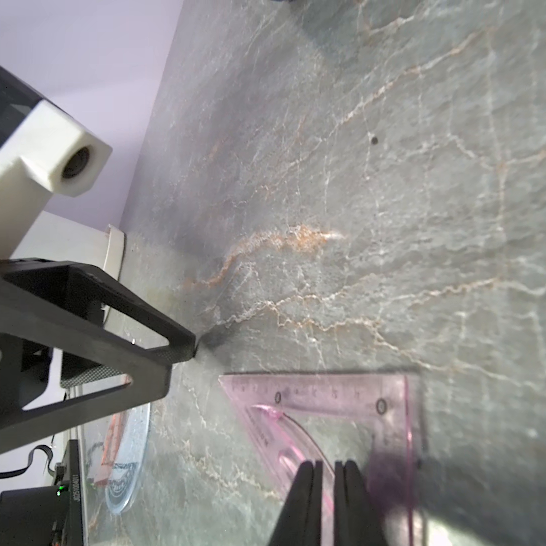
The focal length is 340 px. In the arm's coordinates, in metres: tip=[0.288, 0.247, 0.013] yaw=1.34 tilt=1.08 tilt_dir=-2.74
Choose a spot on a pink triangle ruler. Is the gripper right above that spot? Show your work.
Pink triangle ruler: pixel (340, 411)
Where the gripper would land: (352, 479)
Gap right in the picture ≈ -0.005 m
Gap up in the picture ≈ 0.018 m
Picture right, in the arm's axes = (cos(yaw), sin(yaw)) = (cos(1.34), sin(1.34)) = (0.229, 0.973)
Picture up, in the arm's axes = (-sin(yaw), cos(yaw)) = (-0.973, 0.229)
Move = gap right × picture right + gap up × picture up = -0.005 × (0.229, 0.973) + 0.018 × (-0.973, 0.229) = (-0.019, -0.001) m
New position = tip + move = (0.288, 0.247) + (-0.019, -0.001) = (0.269, 0.246) m
Distance to move = √((-0.019)² + (-0.001)²) = 0.019 m
Lined up (within 0.02 m)? 0.019 < 0.02, so yes
